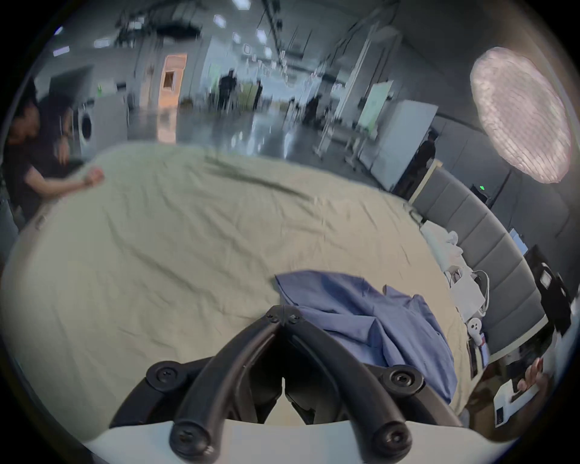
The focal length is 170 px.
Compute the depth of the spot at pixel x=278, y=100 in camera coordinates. I'd say 502.1 cm.
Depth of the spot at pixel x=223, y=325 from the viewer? About 22.3 cm from the camera.
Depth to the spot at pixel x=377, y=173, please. 300.0 cm.
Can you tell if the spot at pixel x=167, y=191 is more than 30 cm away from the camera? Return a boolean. true
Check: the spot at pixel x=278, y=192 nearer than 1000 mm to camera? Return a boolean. true
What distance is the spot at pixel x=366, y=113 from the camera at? About 320.6 cm from the camera.
